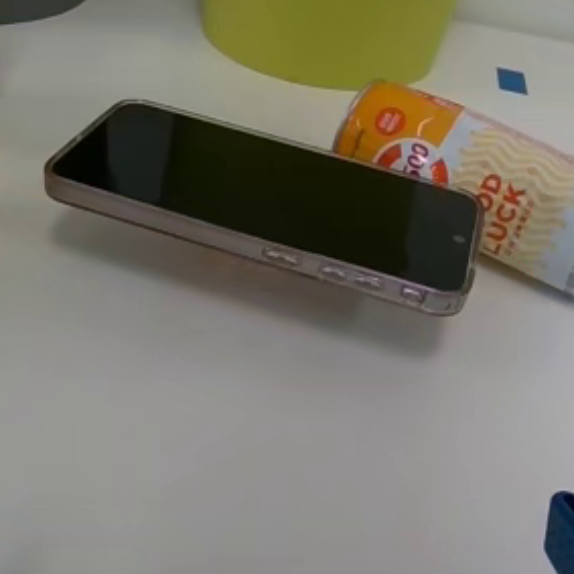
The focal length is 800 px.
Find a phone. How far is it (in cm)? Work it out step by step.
Location: (418, 244)
Opposite edges: (69, 143), (472, 260)
Size in the image = √((472 - 69)² + (260 - 143)²) = 420 px
True size ≈ 15.9 cm
Depth = focal length · true size / size in the image = 800 · 15.9 / 420 = 30.3 cm
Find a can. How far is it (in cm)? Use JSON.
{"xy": [542, 213], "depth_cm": 32.4}
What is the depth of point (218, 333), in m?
0.30
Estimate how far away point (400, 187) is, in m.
0.32
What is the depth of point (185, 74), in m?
0.47
